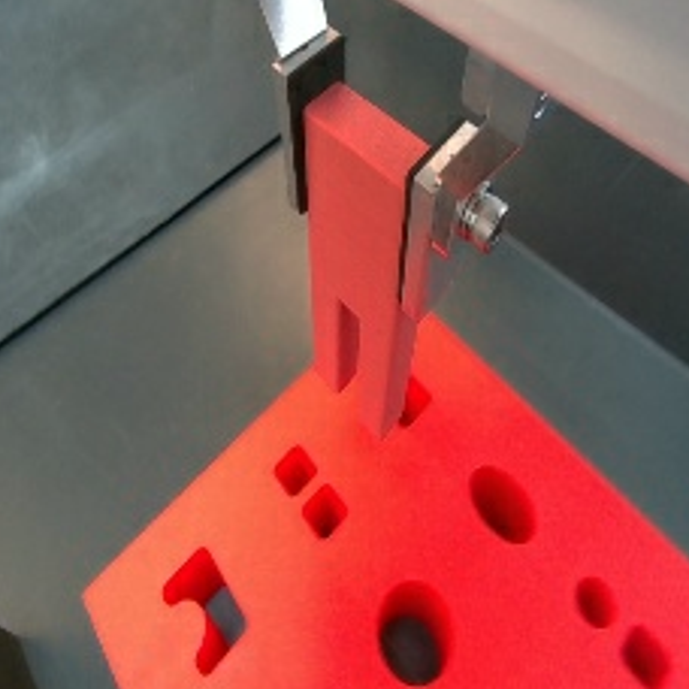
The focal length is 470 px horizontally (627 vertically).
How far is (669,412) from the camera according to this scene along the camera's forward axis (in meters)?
0.33

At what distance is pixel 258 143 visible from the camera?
1.533ft

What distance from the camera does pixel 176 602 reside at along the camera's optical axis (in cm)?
24.5

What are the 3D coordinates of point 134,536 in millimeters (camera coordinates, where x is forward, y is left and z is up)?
(297, 133, -91)

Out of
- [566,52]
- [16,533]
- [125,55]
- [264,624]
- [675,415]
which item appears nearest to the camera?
[566,52]

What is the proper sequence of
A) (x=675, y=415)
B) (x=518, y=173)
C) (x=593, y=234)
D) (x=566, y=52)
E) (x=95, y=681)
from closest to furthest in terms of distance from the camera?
1. (x=566, y=52)
2. (x=95, y=681)
3. (x=675, y=415)
4. (x=593, y=234)
5. (x=518, y=173)

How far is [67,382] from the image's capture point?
35.1 cm

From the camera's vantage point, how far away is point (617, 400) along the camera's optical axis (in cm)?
33.5

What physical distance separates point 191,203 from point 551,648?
0.38 metres

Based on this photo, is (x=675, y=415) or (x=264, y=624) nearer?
(x=264, y=624)

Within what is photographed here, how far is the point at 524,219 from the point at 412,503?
0.767 ft

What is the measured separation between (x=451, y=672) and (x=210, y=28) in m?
0.45

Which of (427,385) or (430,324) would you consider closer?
(427,385)

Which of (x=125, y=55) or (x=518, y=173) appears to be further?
(x=125, y=55)

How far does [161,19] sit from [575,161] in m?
0.37

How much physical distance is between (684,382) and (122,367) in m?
0.41

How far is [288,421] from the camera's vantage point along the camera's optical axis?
27.6cm

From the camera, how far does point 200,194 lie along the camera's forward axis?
440mm

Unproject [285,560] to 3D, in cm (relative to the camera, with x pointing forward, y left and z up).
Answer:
(23.9, 3.0, -8.2)

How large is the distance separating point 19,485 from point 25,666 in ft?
0.30

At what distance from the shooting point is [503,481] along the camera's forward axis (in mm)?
262

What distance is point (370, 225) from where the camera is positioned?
13.1 cm

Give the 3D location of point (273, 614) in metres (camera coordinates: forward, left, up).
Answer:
(0.227, 0.034, -0.097)
